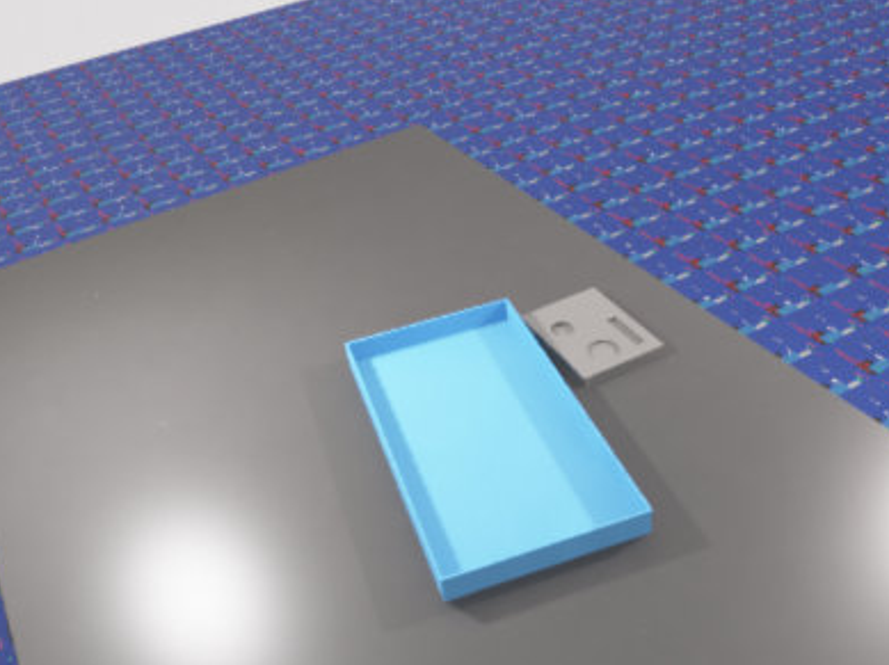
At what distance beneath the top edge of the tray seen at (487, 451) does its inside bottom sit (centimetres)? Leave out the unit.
3.0
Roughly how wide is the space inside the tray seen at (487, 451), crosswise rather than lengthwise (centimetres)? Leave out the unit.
21.1
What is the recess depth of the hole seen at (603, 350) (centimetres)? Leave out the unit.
0.4
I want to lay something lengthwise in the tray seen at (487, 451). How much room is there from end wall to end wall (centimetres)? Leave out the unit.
39.2
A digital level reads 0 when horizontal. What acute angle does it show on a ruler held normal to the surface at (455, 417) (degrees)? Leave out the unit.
90
